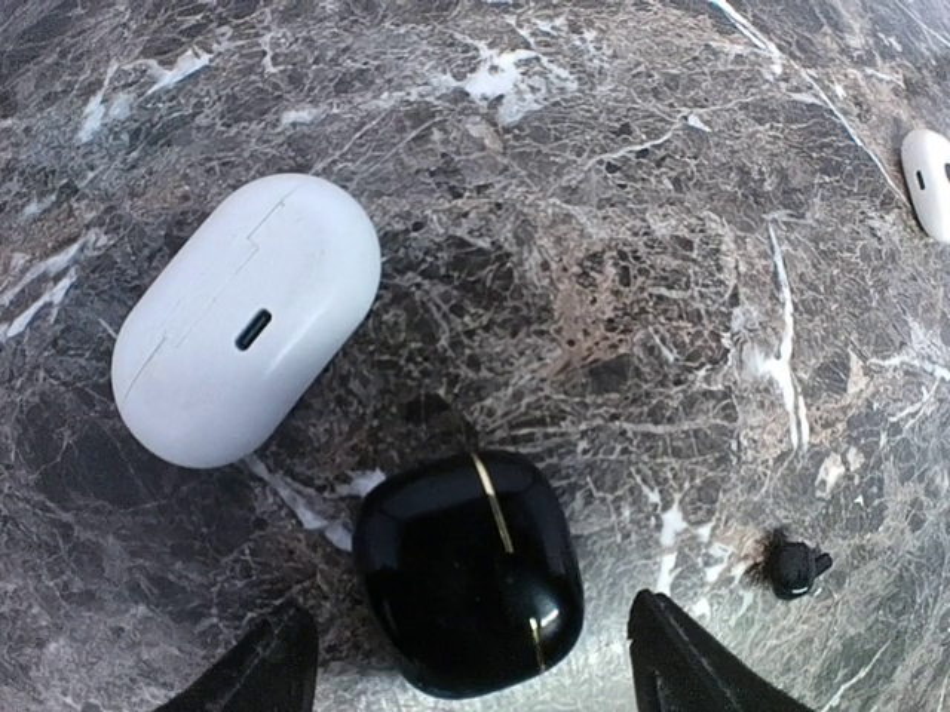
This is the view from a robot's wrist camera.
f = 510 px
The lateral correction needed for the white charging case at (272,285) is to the left.
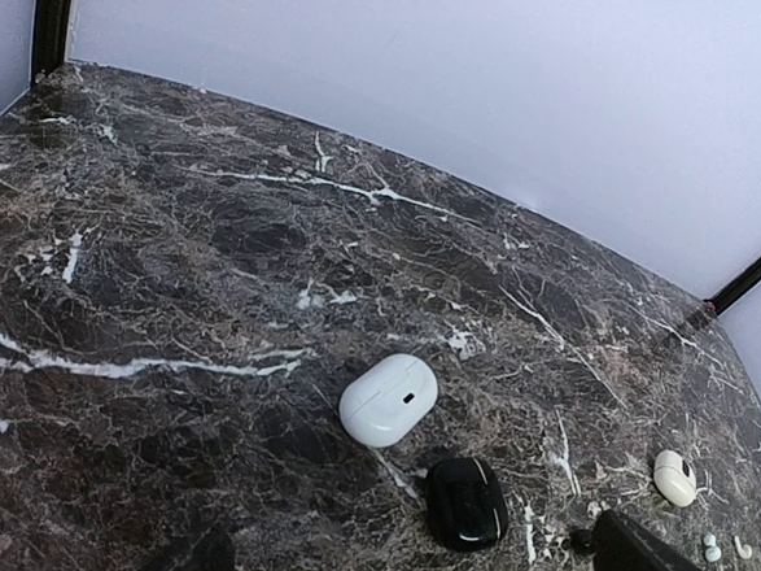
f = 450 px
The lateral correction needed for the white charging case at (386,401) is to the left.
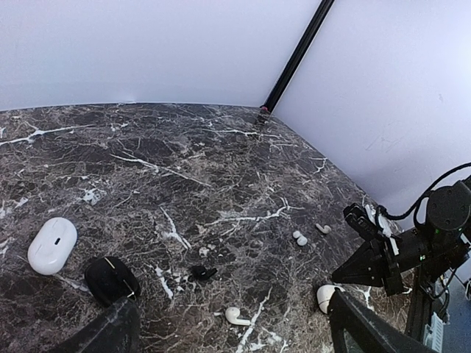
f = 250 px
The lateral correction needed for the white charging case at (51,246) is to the left.
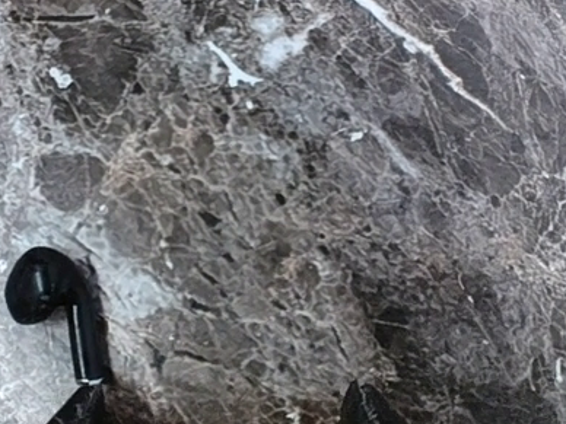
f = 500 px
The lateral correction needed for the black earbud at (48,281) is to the left.
